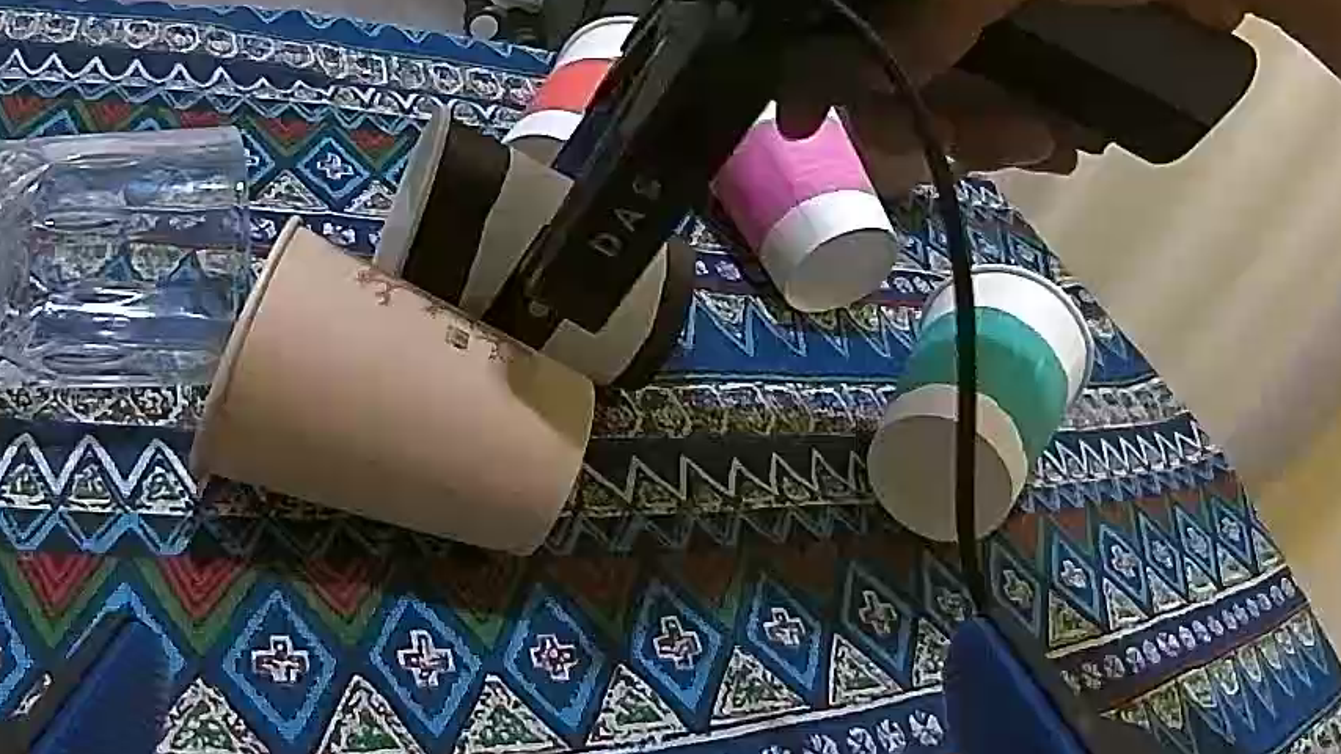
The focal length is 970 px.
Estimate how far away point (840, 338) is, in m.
0.39
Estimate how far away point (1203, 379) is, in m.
0.81
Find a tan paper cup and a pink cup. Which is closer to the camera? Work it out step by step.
Tan paper cup: pixel (361, 396), depth ≈ 22.4 cm
Pink cup: pixel (806, 204), depth ≈ 36.9 cm
Compare the depths: 22.4 < 36.9
Closer to the camera: tan paper cup
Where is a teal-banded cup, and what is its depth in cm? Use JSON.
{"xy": [1032, 332], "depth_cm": 31.7}
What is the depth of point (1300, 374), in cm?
67.9
